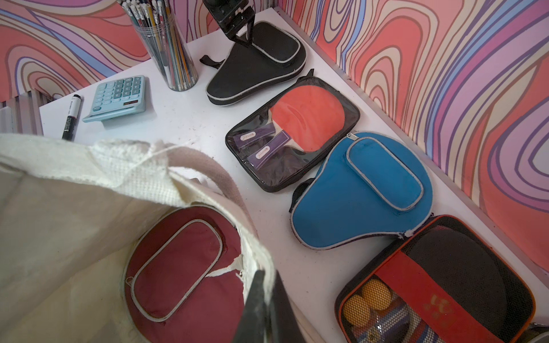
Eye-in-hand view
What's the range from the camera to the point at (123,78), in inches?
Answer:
20.8 in
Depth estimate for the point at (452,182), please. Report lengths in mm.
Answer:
419 mm
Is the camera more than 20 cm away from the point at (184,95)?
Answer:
yes
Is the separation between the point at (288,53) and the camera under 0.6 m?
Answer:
yes
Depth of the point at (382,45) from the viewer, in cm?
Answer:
42.7 cm
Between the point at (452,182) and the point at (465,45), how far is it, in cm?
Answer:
25.2 cm
